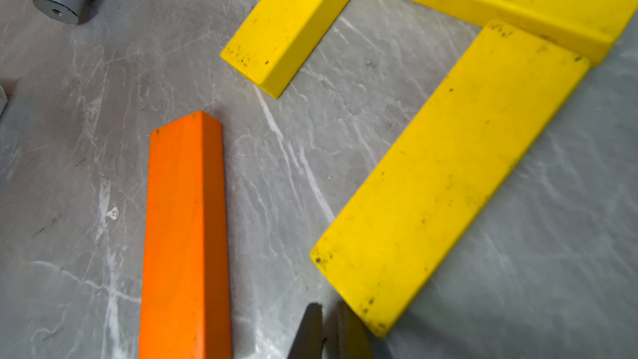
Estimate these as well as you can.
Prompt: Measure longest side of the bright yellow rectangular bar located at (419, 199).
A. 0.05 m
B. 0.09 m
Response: B.

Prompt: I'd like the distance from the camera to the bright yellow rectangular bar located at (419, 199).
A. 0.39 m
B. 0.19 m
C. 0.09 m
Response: C.

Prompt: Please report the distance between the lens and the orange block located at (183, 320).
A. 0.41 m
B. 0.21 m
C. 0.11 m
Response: C.

